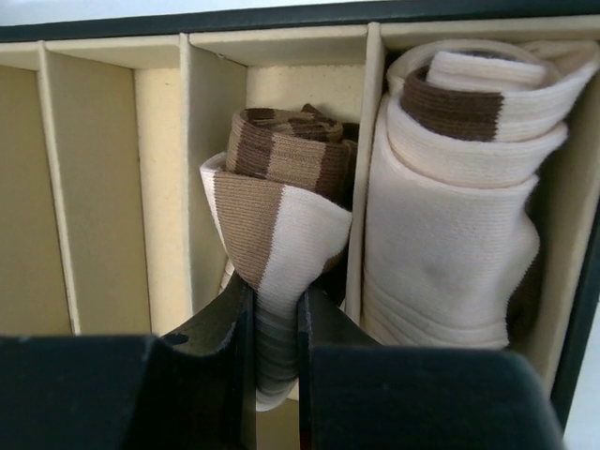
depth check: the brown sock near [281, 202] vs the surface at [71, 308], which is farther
The surface at [71, 308]
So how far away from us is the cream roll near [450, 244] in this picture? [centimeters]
About 9 cm
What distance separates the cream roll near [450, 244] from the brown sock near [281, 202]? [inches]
About 2 in
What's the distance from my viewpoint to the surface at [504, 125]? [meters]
About 0.08 m
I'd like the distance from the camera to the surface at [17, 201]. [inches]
About 7 in
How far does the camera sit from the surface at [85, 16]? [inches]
About 7 in
